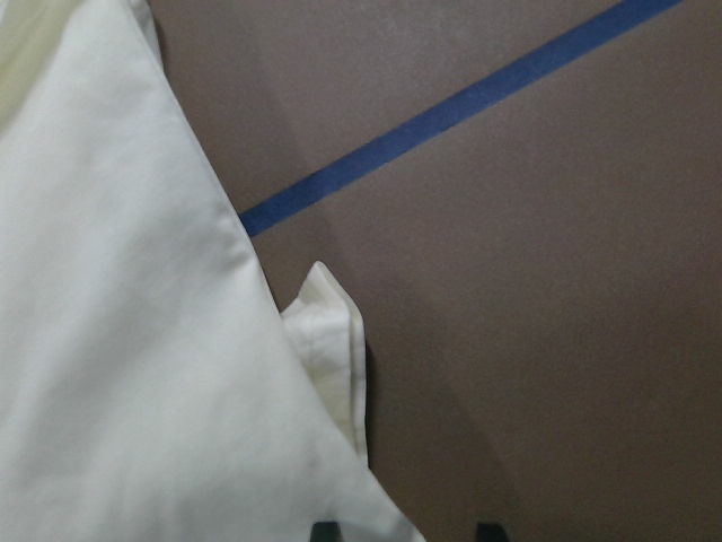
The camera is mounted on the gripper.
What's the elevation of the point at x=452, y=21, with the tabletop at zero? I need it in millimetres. 0 millimetres
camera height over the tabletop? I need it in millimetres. 173 millimetres
